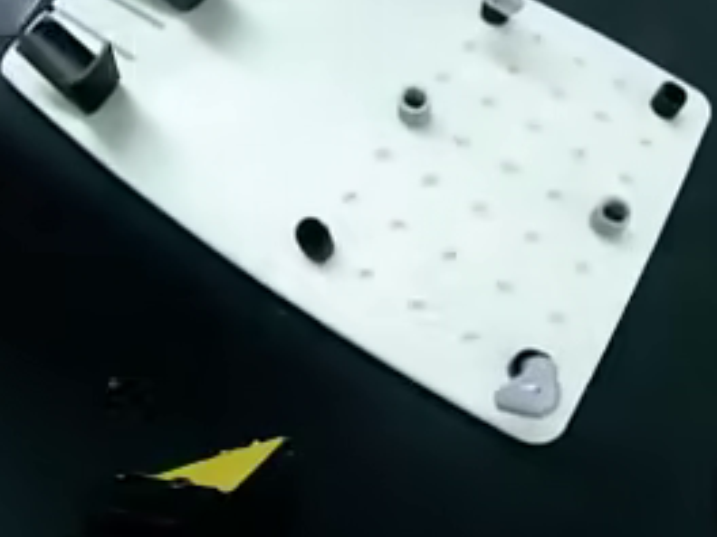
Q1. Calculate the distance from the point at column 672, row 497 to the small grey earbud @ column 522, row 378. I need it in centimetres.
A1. 8.1 cm

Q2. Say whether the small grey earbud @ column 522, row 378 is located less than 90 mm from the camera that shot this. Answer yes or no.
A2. no

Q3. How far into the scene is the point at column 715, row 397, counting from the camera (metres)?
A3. 0.171 m

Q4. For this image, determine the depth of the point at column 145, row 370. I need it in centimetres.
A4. 19.5 cm

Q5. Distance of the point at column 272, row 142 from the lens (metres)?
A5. 0.207 m

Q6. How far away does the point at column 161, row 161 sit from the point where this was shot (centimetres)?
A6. 21.0 cm

